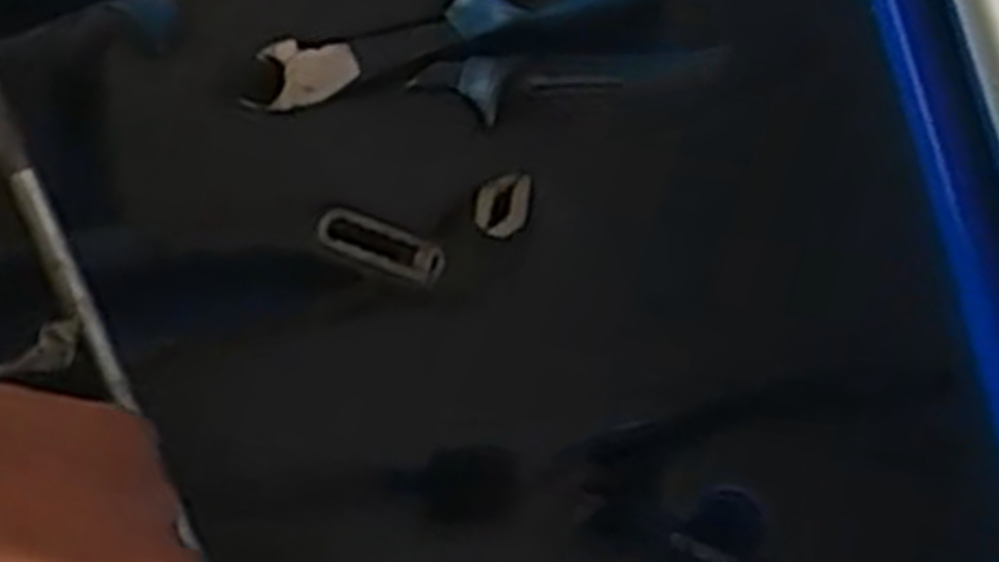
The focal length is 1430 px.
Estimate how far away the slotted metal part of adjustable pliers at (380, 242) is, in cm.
47.6
